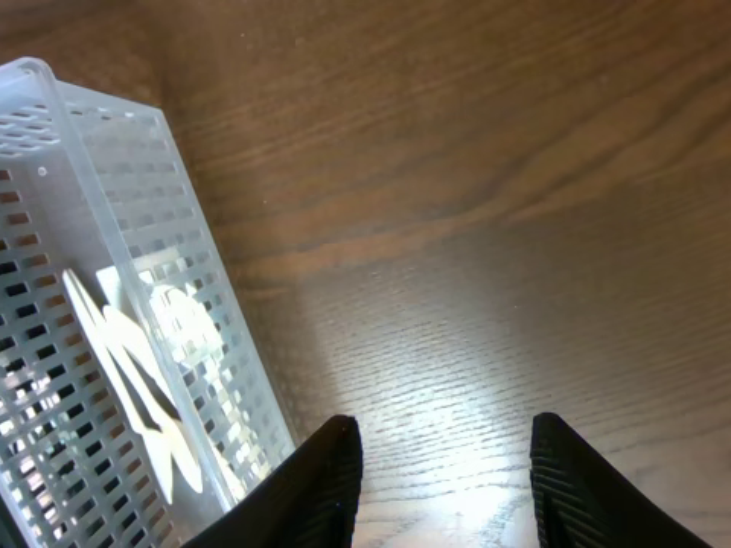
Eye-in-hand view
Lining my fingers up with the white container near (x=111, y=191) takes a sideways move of 5.8 inches left.
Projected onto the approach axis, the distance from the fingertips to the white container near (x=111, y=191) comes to 5.6 inches.
